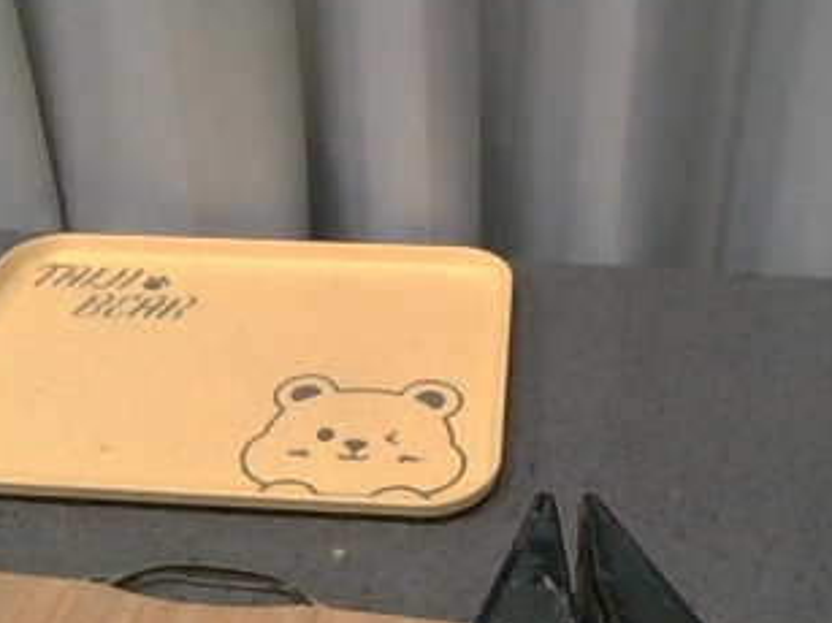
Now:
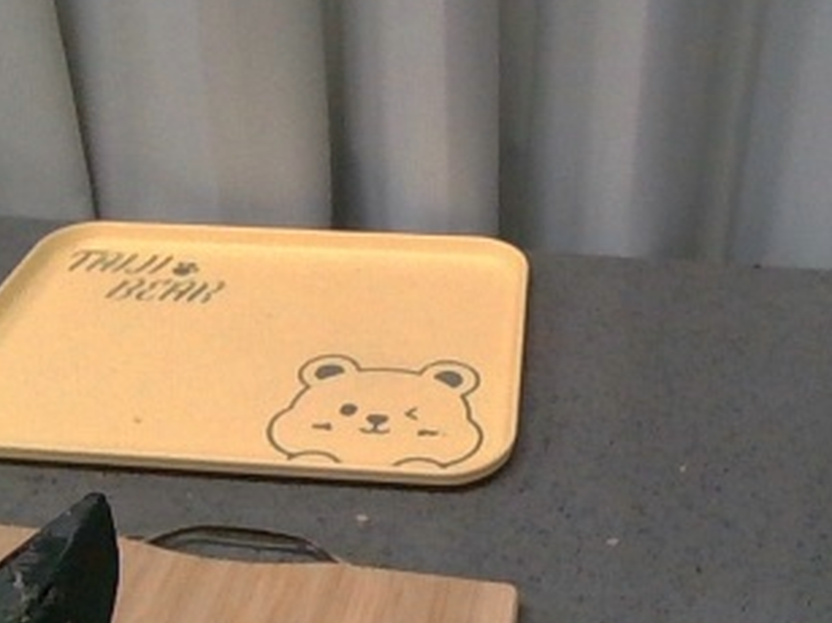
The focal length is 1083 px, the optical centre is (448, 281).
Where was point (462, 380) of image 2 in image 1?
[444, 401]
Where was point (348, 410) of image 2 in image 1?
[325, 435]
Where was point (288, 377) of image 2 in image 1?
[262, 400]
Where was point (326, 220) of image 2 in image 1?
[303, 230]
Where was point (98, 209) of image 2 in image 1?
[66, 220]
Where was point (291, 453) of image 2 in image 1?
[265, 483]
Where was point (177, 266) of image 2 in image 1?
[147, 281]
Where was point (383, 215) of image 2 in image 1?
[362, 223]
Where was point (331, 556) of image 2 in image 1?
[307, 597]
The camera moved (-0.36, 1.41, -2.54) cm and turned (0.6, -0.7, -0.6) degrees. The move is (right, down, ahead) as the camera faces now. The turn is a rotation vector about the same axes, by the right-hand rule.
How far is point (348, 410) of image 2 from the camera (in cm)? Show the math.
Match in image 1: (325, 435)
Lens distortion: small
Without the rotation = (325, 435) rotated by (-0.6, 0.7, 0.6) degrees = (337, 445)
Shift in y = 445 - 410 = 35 px
Pixels from centre = 445 - 281 = 164 px
Depth = (focal length · move down - pixels from centre · move ahead) / shift = (1083 · 1.41 - 164 · (-2.54)) / 35 = (1527.03 - (-416.56)) / 35 = 1943.59 / 35 = 55.5 cm
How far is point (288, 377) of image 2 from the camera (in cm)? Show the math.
Match in image 1: (262, 400)
Lens distortion: small
Without the rotation = (262, 400) rotated by (-0.6, 0.7, 0.6) degrees = (274, 409)
Shift in y = 409 - 377 = 32 px
Pixels from centre = 409 - 281 = 128 px
Depth = (focal length · move down - pixels from centre · move ahead) / shift = (1083 · 1.41 - 128 · (-2.54)) / 32 = (1527.03 - (-325.12)) / 32 = 1852.15 / 32 = 57.9 cm
